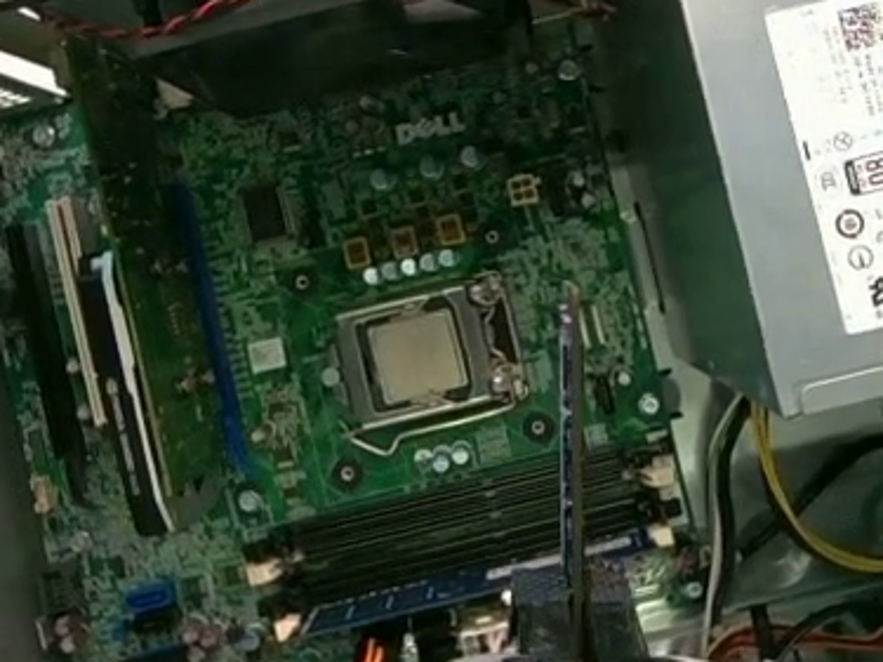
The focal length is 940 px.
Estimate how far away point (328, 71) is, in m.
0.284
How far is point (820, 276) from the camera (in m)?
0.218
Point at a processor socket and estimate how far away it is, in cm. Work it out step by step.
Position in the image: (429, 359)
Edge pixels: (346, 387), (516, 340)
Size in the image = sqrt((516 - 346)**2 + (387 - 340)**2) = 176 px
Physical size ~ 6.7 cm
Depth = focal length * physical size / size in the image = 940 * 6.7 / 176 = 35.8 cm
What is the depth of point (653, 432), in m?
0.357
